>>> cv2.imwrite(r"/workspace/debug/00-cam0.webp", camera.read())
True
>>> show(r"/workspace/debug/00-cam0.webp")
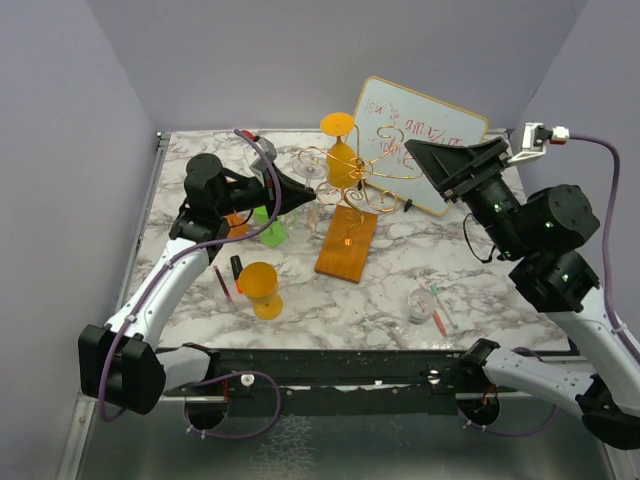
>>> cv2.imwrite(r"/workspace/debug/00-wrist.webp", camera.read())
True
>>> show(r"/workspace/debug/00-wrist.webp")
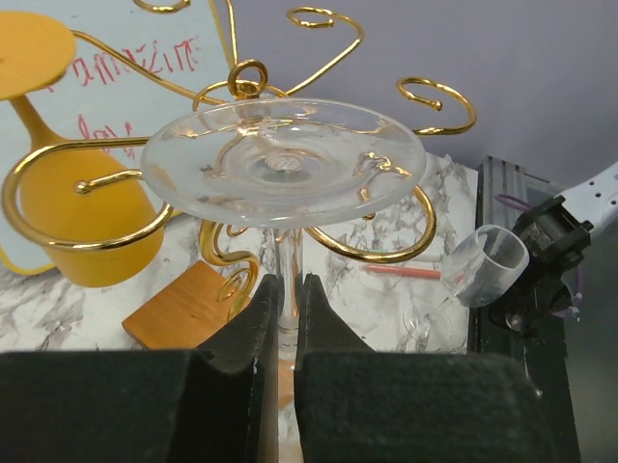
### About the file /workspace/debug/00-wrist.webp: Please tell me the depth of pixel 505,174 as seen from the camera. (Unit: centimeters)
77.9

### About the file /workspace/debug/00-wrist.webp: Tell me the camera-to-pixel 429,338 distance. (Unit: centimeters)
50.5

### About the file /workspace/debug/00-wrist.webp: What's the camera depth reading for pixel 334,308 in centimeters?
50.6

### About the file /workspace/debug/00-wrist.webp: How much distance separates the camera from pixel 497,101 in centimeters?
70.8

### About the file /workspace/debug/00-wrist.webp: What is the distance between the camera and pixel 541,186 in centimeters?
77.5

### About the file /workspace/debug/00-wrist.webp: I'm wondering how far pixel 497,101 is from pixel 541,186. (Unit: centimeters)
20.6

